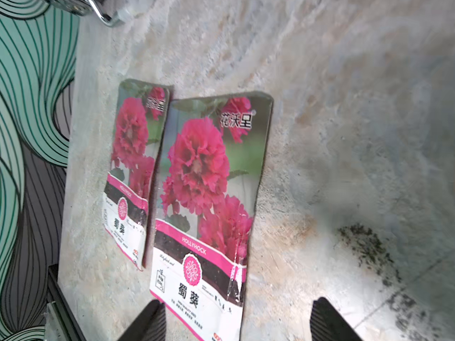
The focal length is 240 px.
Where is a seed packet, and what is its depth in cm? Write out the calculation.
Position in the image: (215, 132)
Opposite edges: (188, 327), (220, 96)
Size in pixels = sqrt((220 - 188)**2 + (327 - 96)**2) = 233 px
Real size ~ 17.4 cm
Distance from the camera = focal length * real size / size in pixels = 240 * 17.4 / 233 = 17.9 cm
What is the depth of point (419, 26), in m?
0.105
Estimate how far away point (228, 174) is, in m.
0.166
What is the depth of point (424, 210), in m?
0.101
